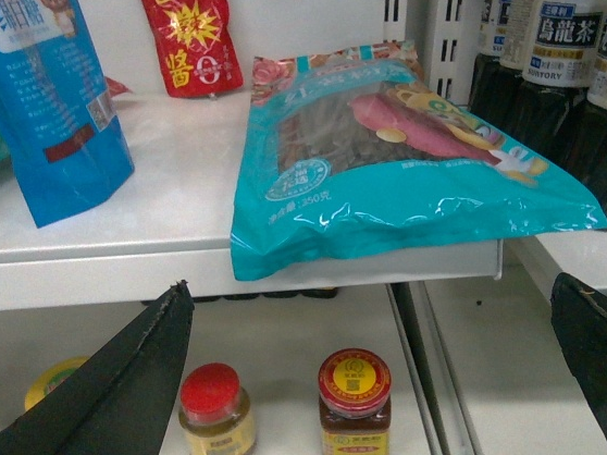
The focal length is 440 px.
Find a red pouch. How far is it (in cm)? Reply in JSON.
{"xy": [189, 26], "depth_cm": 49.5}
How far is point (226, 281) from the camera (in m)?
0.270
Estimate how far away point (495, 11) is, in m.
0.483
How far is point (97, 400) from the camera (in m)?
0.065
